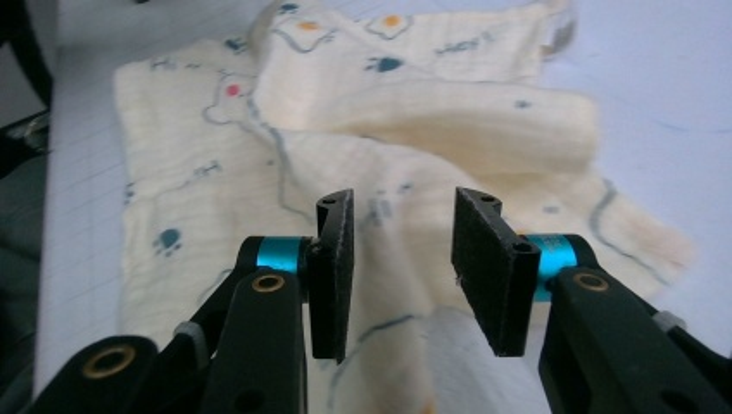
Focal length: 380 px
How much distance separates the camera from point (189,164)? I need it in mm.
approximately 214 mm

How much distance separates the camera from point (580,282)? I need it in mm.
approximately 65 mm

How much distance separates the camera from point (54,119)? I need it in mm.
approximately 264 mm

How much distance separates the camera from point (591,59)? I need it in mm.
approximately 201 mm

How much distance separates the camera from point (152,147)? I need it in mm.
approximately 229 mm

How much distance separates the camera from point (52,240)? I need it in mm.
approximately 204 mm

